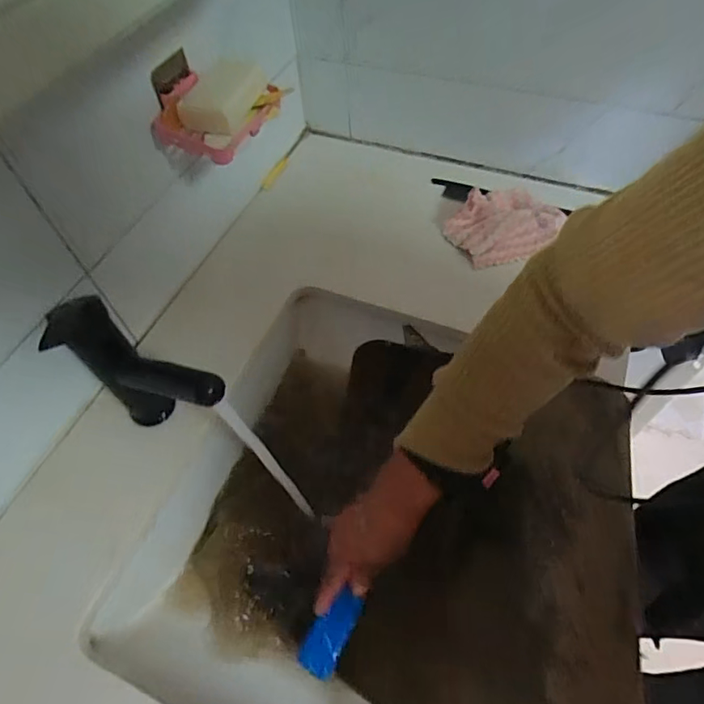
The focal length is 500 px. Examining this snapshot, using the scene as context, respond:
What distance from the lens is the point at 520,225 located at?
63.3 cm

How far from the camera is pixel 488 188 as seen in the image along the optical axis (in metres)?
0.707

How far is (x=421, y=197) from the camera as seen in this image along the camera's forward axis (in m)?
0.707

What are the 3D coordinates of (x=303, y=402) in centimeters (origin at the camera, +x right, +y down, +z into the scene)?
(-6.2, 6.5, 64.0)

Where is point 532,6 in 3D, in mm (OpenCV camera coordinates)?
(193, -368, 529)

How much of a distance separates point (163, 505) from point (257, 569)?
12.3 cm

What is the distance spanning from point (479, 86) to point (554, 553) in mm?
558

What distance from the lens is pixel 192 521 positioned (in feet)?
1.672

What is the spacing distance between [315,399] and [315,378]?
0.027 meters

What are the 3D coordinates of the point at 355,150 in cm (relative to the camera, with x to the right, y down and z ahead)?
(0.6, -31.0, 76.5)

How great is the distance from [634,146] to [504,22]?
0.229 metres

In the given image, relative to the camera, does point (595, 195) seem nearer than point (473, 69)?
No

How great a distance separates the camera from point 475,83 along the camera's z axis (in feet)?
2.084

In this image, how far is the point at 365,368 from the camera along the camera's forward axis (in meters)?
0.643

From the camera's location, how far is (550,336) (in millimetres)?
344

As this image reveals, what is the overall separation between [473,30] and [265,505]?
584mm

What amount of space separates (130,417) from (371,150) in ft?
1.712

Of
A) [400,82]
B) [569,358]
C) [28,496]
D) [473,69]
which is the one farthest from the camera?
[400,82]

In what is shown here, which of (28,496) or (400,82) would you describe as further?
(400,82)

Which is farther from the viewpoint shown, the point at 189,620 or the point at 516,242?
the point at 516,242

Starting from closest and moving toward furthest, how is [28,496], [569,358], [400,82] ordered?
[569,358] → [28,496] → [400,82]

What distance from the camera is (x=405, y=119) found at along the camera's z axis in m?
0.733

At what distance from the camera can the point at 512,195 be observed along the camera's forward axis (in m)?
0.679
